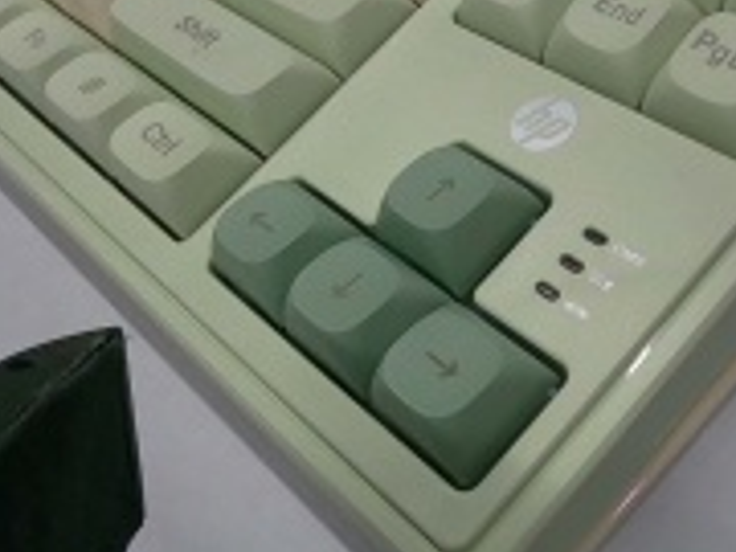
depth to the point at (721, 141) - 114 mm.
the point at (733, 353) depth value - 117 mm.
camera-to-point at (517, 280) distance - 117 mm.
distance camera to the point at (484, 92) - 136 mm.
line length the point at (517, 280) to the point at (721, 141) - 33 mm.
camera depth of the point at (390, 292) - 117 mm.
